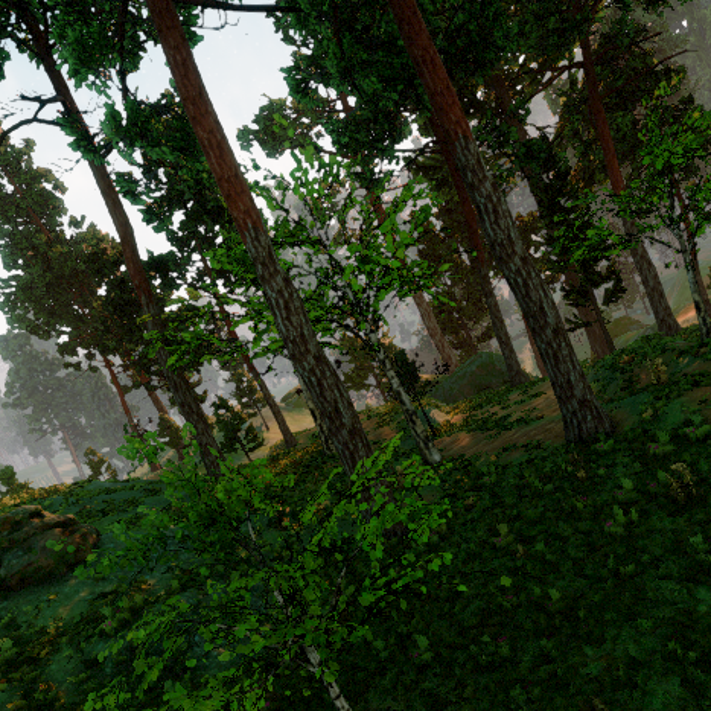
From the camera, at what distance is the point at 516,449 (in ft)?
50.5

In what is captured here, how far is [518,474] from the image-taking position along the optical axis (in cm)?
1350

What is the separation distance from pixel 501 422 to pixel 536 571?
1131 centimetres

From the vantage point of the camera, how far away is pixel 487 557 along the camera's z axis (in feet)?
33.8

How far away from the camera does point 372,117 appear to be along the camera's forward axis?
75.9ft

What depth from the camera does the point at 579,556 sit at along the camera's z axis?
8.86 meters

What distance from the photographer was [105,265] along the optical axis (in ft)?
139

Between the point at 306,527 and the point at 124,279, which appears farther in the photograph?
the point at 124,279

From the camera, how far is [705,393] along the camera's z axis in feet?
39.9

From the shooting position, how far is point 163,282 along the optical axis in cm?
3343

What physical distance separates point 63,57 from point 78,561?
14.1 meters

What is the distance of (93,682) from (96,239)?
54.7 m

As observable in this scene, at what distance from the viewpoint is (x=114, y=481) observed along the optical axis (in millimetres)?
25782

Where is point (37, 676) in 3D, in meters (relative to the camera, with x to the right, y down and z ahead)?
(-6.50, 6.64, 9.95)

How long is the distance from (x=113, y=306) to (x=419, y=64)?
1415 inches

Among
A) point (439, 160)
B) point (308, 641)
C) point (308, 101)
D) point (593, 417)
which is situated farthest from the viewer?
point (439, 160)

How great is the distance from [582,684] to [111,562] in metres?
6.30

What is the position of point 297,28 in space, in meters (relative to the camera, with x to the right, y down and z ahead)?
(-1.89, -11.08, 17.75)

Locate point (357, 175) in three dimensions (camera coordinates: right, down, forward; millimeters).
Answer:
(210, -9927, 28263)

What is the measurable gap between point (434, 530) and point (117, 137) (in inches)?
536

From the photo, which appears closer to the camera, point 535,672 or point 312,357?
point 535,672

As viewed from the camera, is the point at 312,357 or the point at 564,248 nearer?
the point at 312,357

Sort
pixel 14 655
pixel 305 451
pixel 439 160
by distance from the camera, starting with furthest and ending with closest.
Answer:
pixel 439 160, pixel 305 451, pixel 14 655
